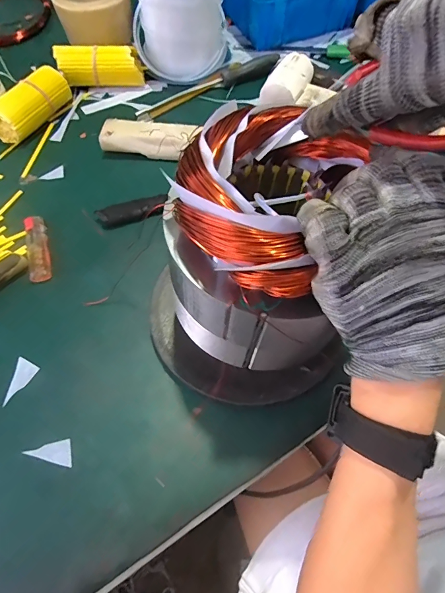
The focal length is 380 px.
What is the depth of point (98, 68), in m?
0.555
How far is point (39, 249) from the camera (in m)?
0.434
